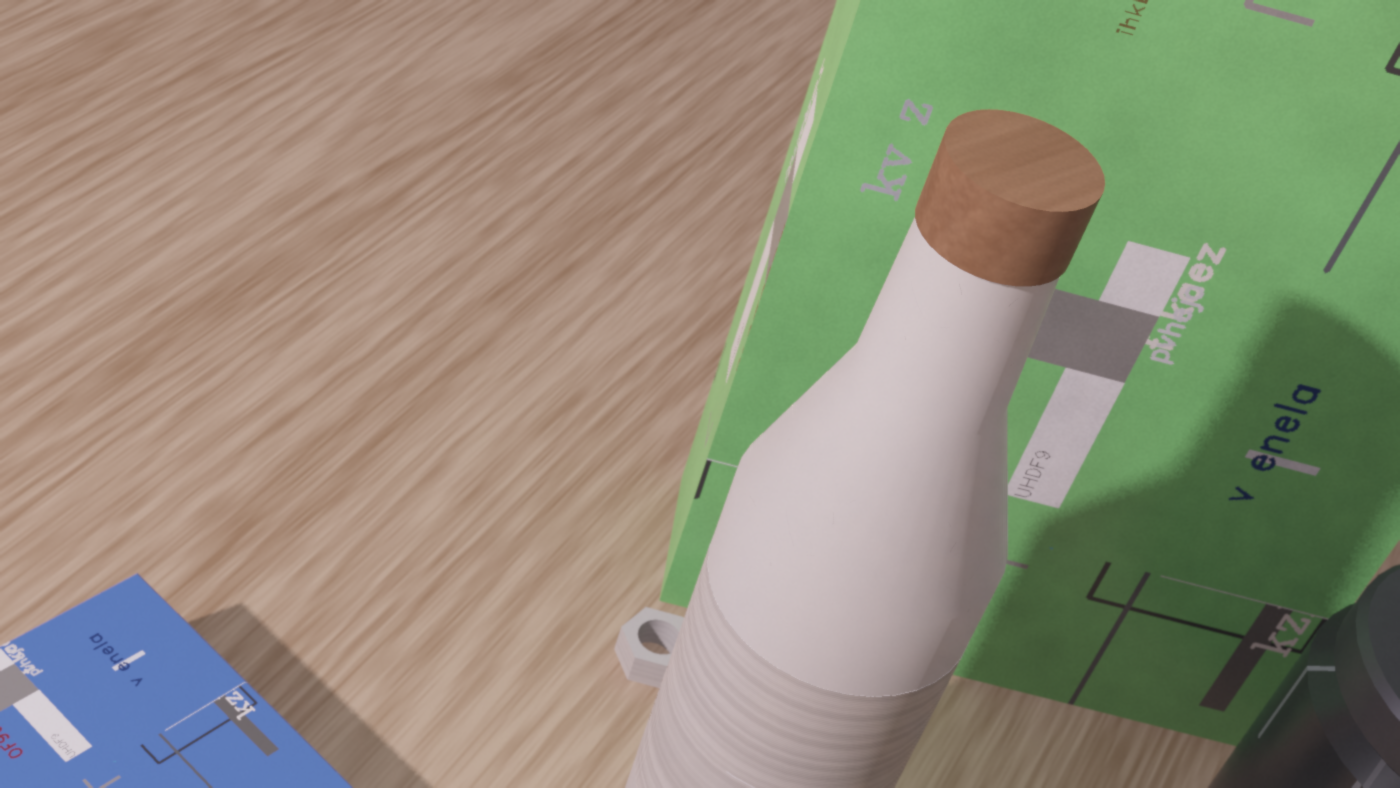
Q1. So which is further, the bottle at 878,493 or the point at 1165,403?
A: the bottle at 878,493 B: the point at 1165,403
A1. B

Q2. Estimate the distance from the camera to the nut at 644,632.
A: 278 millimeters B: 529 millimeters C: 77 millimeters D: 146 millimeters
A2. B

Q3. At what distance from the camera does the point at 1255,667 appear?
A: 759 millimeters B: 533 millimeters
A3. B

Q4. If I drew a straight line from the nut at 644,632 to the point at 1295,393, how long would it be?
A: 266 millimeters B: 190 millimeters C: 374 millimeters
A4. B

